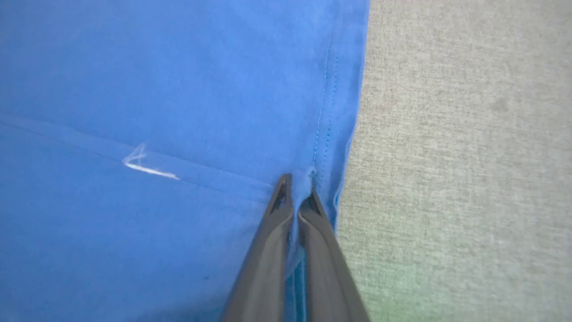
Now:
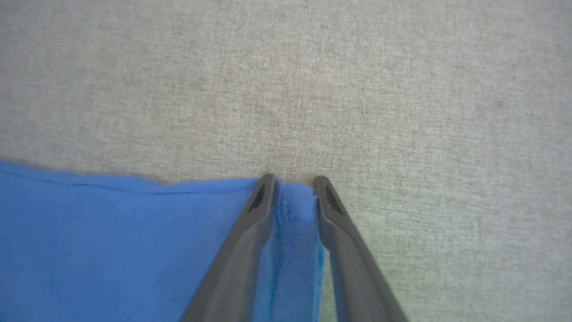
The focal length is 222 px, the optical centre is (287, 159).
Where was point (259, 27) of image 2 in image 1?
out of view
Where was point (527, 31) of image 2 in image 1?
out of view
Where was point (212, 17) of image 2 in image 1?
out of view
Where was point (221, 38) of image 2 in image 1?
out of view
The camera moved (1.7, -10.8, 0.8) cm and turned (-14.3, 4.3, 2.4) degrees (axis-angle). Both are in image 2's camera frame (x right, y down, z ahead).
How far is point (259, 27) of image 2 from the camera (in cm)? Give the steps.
In image 1: out of view, so can't triangulate
Depth by eye ≈ 10.2 cm
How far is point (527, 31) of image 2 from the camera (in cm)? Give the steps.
In image 1: out of view, so can't triangulate
Depth by eye ≈ 10.7 cm
